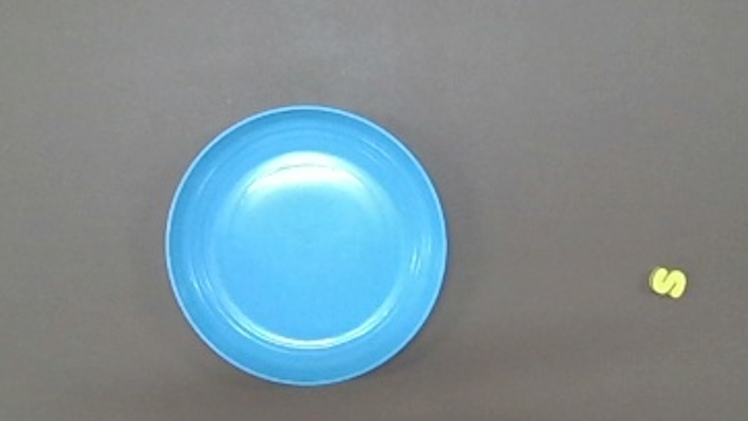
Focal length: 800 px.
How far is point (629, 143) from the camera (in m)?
0.584
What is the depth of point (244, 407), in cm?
59.9
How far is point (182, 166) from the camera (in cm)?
58.2
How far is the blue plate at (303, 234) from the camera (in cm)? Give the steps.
Real size ≈ 19.9 cm
Edge pixels: (165, 246), (446, 246)
Size in pixels = 446 − 165 = 281 px
Depth = focal length × real size / size in pixels = 800 × 19.9 / 281 = 56.7 cm
